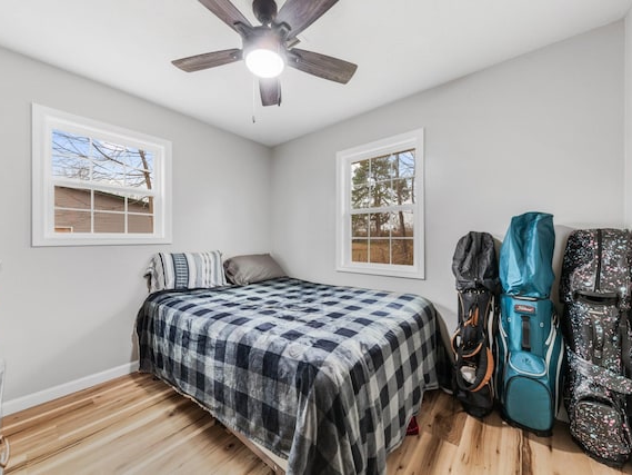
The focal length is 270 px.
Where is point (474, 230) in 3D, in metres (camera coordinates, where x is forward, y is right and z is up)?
(2.16, 1.21, 0.05)

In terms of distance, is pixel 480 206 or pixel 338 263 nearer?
pixel 480 206

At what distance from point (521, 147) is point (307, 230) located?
2.11 meters

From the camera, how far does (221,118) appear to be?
2836mm

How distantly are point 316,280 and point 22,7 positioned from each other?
3008 mm

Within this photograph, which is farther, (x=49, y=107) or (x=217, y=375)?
(x=49, y=107)

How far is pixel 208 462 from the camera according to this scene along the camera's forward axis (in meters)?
1.43

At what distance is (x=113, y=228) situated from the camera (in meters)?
2.37

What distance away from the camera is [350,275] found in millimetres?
2916

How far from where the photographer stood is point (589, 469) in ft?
4.69

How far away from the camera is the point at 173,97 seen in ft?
7.91

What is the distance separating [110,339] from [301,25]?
2.67 meters

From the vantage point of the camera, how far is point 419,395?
5.83ft

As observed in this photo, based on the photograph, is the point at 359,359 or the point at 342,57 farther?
the point at 342,57

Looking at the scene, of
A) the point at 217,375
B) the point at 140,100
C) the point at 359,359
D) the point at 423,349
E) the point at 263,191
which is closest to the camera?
the point at 359,359

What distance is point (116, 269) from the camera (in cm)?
226

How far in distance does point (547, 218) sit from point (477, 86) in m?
1.15

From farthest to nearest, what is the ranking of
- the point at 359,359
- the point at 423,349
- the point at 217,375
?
the point at 423,349 > the point at 217,375 > the point at 359,359

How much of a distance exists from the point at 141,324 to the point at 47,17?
2187 mm

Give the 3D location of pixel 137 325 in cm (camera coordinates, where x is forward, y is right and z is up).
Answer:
(236, -159, -78)

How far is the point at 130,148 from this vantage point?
8.07 ft

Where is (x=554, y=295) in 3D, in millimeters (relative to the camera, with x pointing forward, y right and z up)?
(1846, 1551, -377)

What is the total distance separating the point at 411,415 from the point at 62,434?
82.6 inches
